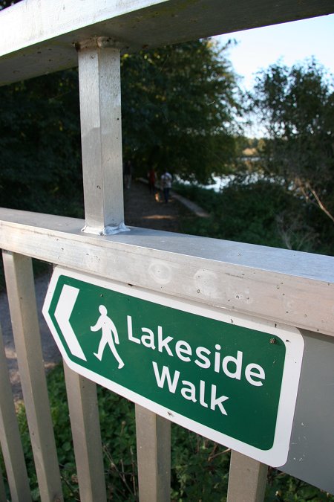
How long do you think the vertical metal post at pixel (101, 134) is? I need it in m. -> 0.266
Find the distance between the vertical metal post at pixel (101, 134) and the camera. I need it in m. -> 0.740
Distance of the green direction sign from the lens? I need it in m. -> 0.717
